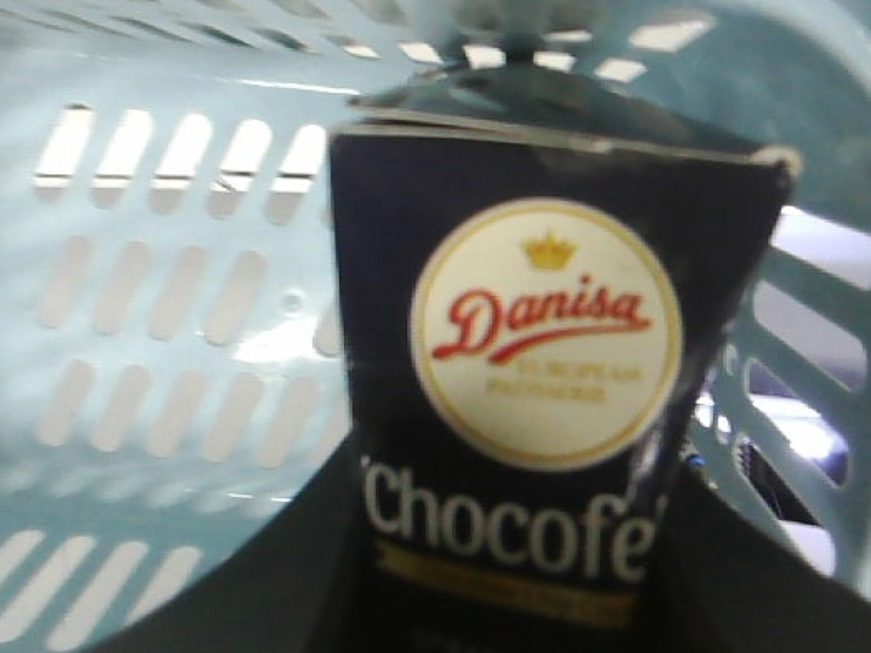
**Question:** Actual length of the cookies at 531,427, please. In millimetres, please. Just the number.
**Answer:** 58

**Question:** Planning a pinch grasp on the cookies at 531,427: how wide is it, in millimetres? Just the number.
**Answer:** 33

